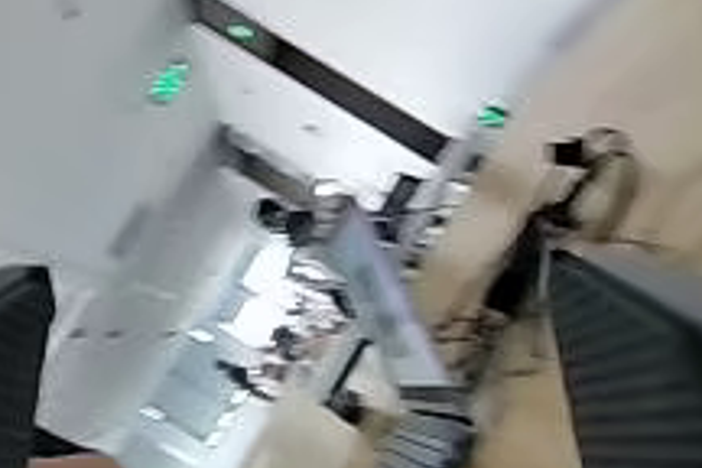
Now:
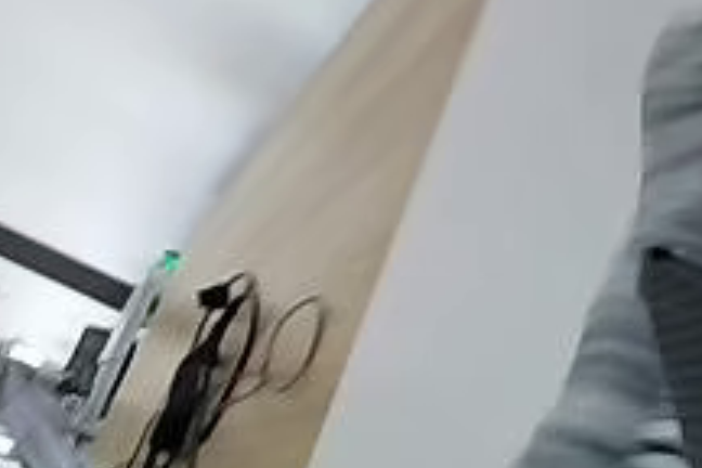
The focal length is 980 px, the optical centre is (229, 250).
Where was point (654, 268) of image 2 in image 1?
on the gripper
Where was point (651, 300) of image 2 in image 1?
on the gripper
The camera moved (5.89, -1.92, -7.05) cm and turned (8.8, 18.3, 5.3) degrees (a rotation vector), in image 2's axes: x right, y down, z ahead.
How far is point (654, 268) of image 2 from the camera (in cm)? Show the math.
Same point in image 1: it moves with the camera, so can't triangulate
Depth ≈ 9.7 cm
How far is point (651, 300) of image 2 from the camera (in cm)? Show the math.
Same point in image 1: it moves with the camera, so can't triangulate
Depth ≈ 9.8 cm
